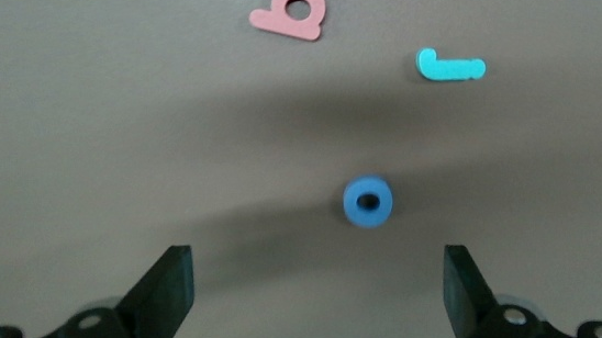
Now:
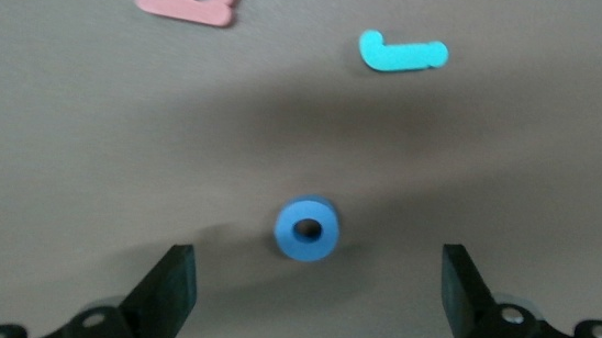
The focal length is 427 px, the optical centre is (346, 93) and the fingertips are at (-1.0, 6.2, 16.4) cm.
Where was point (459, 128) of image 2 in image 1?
[490, 126]
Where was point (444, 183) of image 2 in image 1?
[475, 169]
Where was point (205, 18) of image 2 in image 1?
[299, 33]
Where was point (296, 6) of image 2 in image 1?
[369, 25]
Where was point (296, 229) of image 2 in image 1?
[359, 201]
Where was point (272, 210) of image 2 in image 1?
[341, 185]
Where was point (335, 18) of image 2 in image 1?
[398, 36]
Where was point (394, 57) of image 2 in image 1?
[444, 69]
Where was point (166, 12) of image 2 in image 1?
[270, 28]
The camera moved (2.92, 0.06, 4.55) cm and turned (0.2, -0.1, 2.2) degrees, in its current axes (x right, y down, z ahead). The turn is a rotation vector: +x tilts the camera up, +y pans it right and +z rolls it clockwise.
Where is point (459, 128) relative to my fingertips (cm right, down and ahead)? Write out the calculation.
In image 1: (490, 126)
Lens distortion: small
Without the rotation = (490, 126) rotated by (-0.2, 0.1, -2.2) degrees = (492, 122)
Disparity in x = 492 - 459 = 33 px
Pixels from centre = 492 - 346 = 146 px
Depth = (focal length × move right - pixels from centre × move ahead) / disparity = (427 × 2.92 - 146 × 4.55) / 33 = (1246.84 - 664.3) / 33 = 582.54 / 33 = 17.7 cm
Right of the camera = (x - centre x) × depth / focal length = (459 - 346) × 17.7 / 427 = 4.7 cm
Down from the camera = (y - centre y) × depth / focal length = (128 - 93) × 17.7 / 427 = 1.5 cm
From the fingertips = (right, down, depth) - fingertips = (4.7, 1.5, 17.7) - (-1.0, 6.2, 16.4) = (5.7, -4.7, 1.3) cm
If I closed now, would that point be between the fingertips? no
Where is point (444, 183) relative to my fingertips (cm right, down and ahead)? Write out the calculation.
In image 1: (475, 169)
Lens distortion: small
Without the rotation = (475, 169) rotated by (-0.2, 0.1, -2.2) degrees = (479, 166)
Disparity in x = 479 - 444 = 35 px
Pixels from centre = 479 - 346 = 133 px
Depth = (focal length × move right - pixels from centre × move ahead) / disparity = (427 × 2.92 - 133 × 4.55) / 35 = (1246.84 - 605.15) / 35 = 641.69 / 35 = 18.3 cm
Right of the camera = (x - centre x) × depth / focal length = (444 - 346) × 18.3 / 427 = 4.2 cm
Down from the camera = (y - centre y) × depth / focal length = (183 - 93) × 18.3 / 427 = 3.9 cm
From the fingertips = (right, down, depth) - fingertips = (4.2, 3.9, 18.3) - (-1.0, 6.2, 16.4) = (5.2, -2.3, 1.9) cm
If I closed now, would that point be between the fingertips? no
